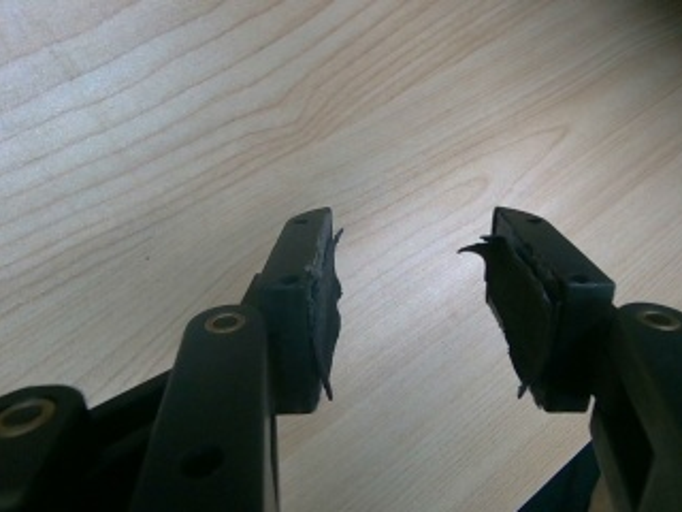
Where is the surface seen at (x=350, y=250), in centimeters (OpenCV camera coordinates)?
(0.4, -0.2, 17.7)

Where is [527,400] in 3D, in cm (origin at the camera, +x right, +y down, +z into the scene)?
(8.1, 6.2, 19.4)

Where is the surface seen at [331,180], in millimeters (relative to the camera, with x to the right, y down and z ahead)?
(-3, -28, 175)

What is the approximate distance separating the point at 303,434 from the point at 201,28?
0.149 metres

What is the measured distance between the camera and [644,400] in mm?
59

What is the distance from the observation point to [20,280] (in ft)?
0.500

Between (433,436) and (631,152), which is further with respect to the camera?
(631,152)

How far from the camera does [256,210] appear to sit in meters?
0.169

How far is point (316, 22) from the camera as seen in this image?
17.5 cm

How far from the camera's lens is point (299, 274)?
0.278ft

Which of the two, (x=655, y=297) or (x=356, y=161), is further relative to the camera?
(x=655, y=297)

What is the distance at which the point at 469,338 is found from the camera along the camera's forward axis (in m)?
0.188

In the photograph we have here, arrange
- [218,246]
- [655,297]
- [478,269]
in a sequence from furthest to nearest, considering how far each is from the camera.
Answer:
[655,297], [478,269], [218,246]

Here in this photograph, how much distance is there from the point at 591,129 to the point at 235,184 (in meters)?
0.160

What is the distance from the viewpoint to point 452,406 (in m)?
0.186

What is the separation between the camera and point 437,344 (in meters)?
0.185

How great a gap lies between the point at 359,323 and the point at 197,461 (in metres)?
0.126

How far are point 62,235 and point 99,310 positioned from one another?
0.026m

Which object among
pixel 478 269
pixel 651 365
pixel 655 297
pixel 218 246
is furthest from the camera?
pixel 655 297

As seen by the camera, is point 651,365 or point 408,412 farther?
point 408,412

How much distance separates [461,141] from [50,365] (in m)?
0.167

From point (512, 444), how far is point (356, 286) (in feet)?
0.320

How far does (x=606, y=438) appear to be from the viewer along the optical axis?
0.071 m
